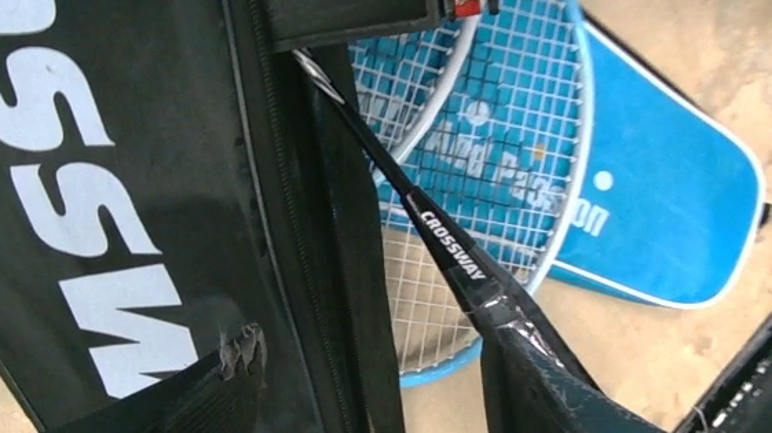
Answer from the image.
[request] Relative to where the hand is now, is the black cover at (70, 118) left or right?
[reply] Left
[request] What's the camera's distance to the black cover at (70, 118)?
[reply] 22.8 centimeters
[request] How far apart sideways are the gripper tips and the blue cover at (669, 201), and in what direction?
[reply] Right 14.3 centimeters
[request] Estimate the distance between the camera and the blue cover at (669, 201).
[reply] 31.7 centimeters
